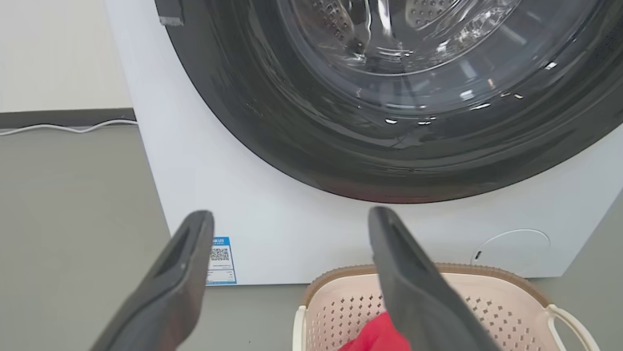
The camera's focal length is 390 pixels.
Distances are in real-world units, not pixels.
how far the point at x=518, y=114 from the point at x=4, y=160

about 128.2 cm

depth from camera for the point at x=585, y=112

about 43.4 cm

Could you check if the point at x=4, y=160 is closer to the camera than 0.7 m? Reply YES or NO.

NO

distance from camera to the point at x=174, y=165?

about 50.5 cm

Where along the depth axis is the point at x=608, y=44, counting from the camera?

about 39.8 cm

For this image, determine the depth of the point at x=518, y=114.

about 44.7 cm

